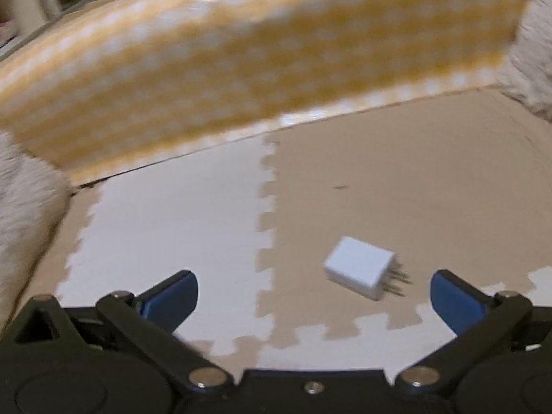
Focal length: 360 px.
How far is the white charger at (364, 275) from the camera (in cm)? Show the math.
Actual size ≈ 3.8 cm
Endpoints: (357, 292), (378, 247)
Apparent size = sqrt((378 - 357)^2 + (292 - 247)^2) = 50 px
Distance from the camera = focal length * actual size / apparent size = 360 * 3.8 / 50 = 27.4 cm
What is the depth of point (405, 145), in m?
0.392
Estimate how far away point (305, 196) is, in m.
0.374
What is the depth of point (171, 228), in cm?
38.9
